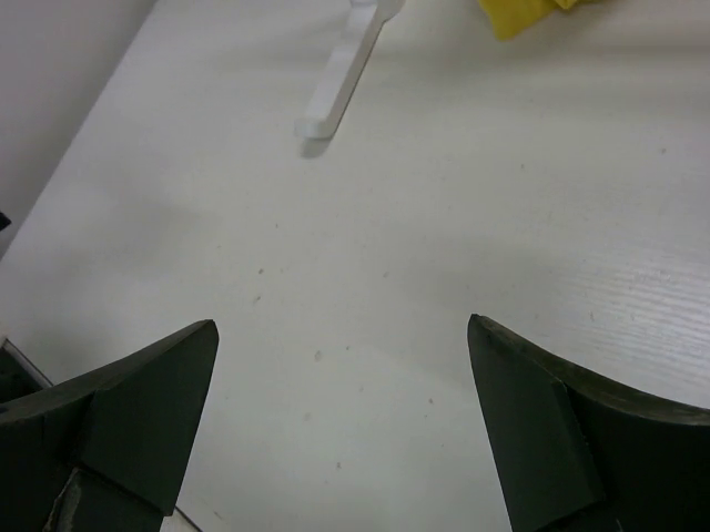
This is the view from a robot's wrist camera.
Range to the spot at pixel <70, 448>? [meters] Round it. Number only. 0.07
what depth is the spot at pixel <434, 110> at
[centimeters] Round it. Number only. 37
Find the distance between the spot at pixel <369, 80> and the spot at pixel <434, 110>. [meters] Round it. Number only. 0.09
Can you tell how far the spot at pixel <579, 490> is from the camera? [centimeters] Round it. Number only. 8
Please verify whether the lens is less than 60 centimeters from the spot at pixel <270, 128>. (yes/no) Yes
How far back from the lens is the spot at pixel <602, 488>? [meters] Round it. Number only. 0.07
